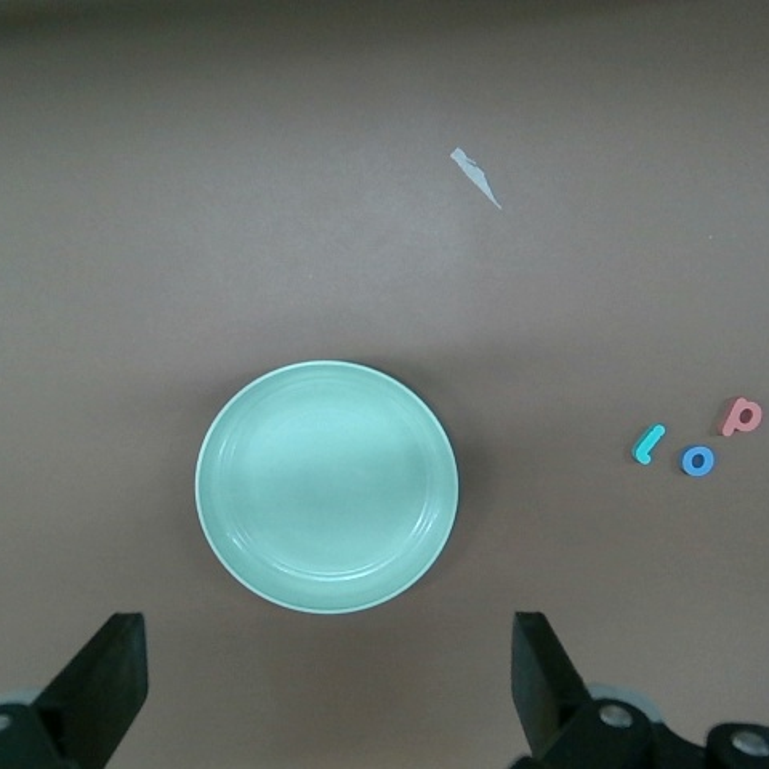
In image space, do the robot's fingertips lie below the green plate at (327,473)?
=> yes
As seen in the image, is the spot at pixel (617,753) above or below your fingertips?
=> below
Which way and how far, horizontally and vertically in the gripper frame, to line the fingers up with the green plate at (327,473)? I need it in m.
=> 0.02 to the left, then 0.03 down
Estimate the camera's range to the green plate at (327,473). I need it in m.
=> 0.49
